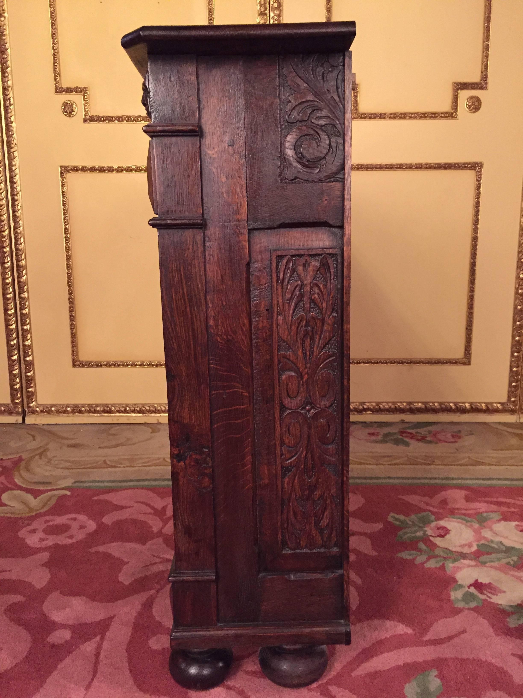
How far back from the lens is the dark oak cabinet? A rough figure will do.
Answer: about 1.5 metres
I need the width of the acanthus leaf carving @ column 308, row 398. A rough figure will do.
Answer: about 0.1 metres
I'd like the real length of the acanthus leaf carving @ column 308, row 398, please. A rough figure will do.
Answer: about 0.5 metres
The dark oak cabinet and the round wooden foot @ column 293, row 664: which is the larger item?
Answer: the dark oak cabinet
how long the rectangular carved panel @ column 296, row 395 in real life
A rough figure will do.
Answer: about 0.6 metres
